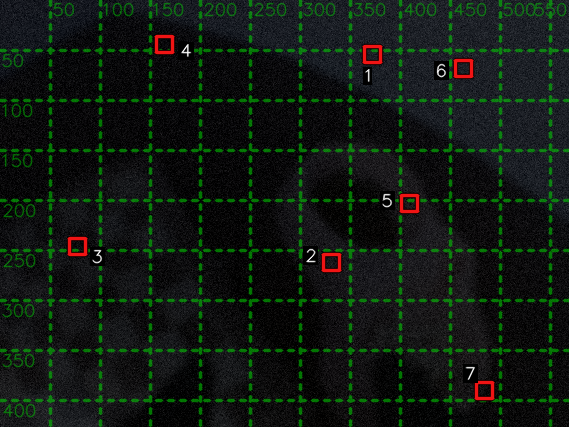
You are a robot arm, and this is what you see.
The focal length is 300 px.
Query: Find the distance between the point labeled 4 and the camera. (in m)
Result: 0.457 m
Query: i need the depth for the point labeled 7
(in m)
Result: 0.235 m
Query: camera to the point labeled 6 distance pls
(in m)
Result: 0.389 m
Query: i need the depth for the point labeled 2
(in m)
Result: 0.243 m
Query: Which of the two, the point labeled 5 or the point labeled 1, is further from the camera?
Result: the point labeled 1
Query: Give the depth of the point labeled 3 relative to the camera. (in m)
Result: 0.219 m
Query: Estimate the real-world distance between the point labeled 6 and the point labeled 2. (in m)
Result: 0.390 m
